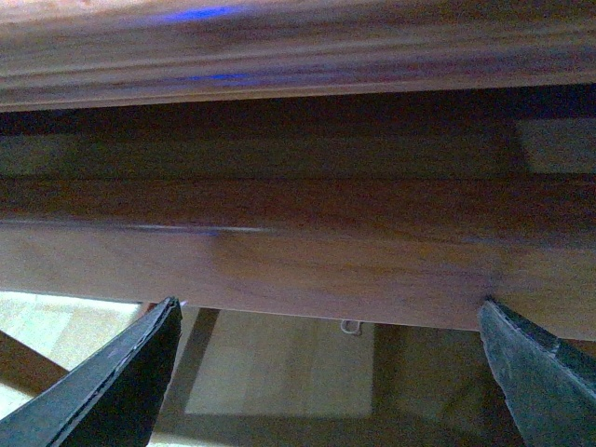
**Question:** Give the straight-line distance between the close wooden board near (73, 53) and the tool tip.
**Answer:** About 83 mm

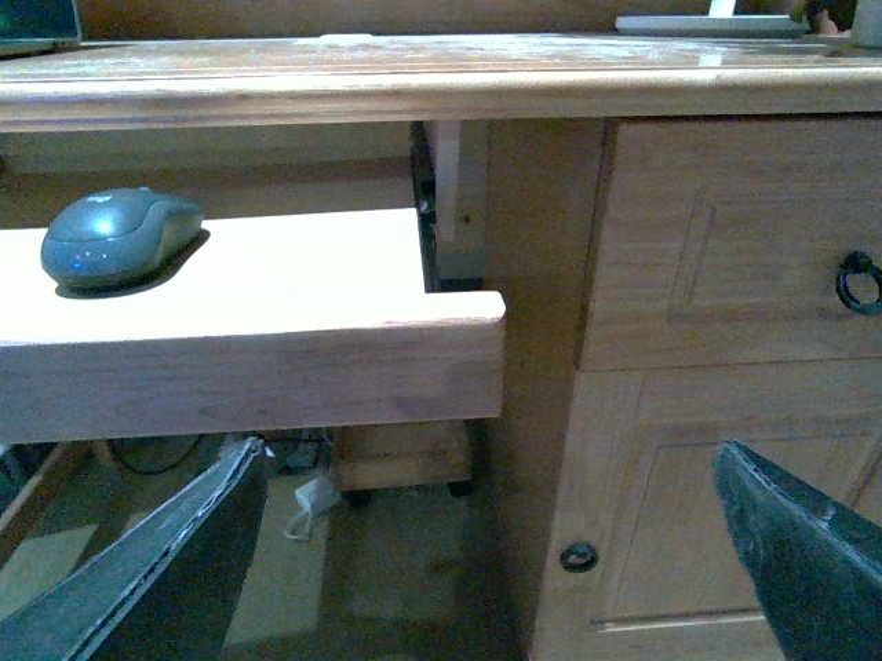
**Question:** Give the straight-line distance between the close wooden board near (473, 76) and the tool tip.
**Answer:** About 283 mm

